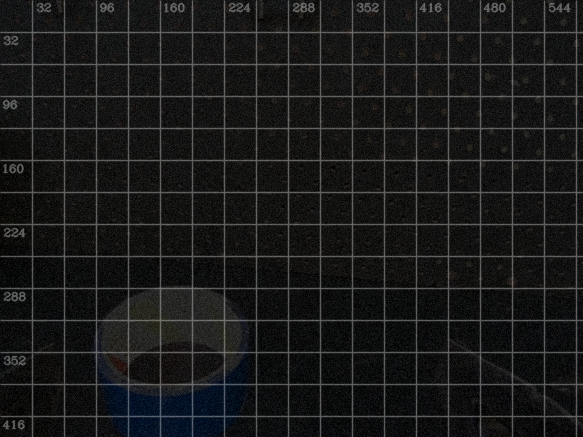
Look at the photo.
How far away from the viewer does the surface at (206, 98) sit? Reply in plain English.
Relative to the camera, the surface at (206, 98) sits at a depth of 32 cm.
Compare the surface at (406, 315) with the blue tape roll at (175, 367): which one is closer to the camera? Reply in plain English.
Checking the surface at (406, 315) against the blue tape roll at (175, 367), the one with less depth is the blue tape roll at (175, 367).
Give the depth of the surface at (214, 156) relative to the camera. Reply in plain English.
The distance between the camera and the surface at (214, 156) comes out to 34 cm.
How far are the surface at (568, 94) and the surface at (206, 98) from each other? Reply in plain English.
distance from the surface at (568, 94) to the surface at (206, 98) is roughly 26 cm
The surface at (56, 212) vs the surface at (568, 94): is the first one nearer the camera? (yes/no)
No.
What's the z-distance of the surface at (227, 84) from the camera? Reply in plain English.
Relative to the camera, the surface at (227, 84) sits at a depth of 31 cm.
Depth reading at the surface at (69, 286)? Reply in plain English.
The photo places the surface at (69, 286) at a depth of 33 cm.
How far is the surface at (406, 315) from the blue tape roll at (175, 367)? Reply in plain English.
distance from the surface at (406, 315) to the blue tape roll at (175, 367) is roughly 18 cm
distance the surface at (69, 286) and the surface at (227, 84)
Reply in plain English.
The vector from the surface at (69, 286) to the surface at (227, 84) has a length of 21 cm.
